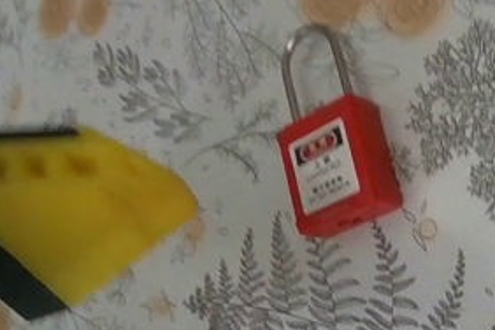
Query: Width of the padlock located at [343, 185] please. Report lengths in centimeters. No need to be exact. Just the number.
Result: 4
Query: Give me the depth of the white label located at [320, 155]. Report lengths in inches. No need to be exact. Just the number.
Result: 10
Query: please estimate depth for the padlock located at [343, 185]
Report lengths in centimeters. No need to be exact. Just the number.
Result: 26
